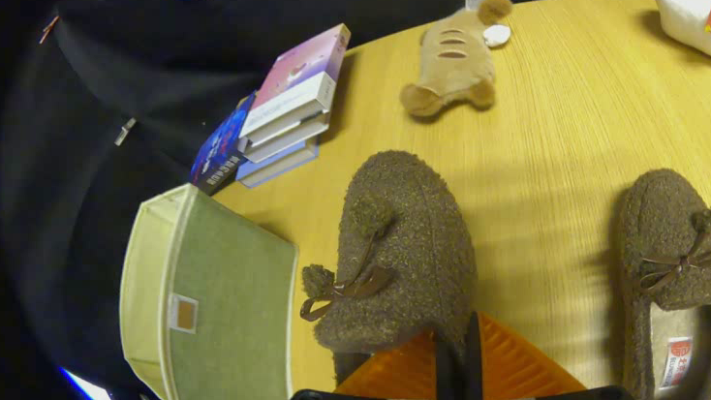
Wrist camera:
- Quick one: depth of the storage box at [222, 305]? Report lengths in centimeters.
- 29.4 centimeters
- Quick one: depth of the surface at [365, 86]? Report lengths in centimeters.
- 51.9 centimeters
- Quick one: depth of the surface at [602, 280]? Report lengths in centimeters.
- 19.1 centimeters
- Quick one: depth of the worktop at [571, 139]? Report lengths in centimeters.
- 26.3 centimeters
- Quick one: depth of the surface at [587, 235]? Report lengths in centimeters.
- 21.5 centimeters
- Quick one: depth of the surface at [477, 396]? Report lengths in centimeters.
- 6.9 centimeters
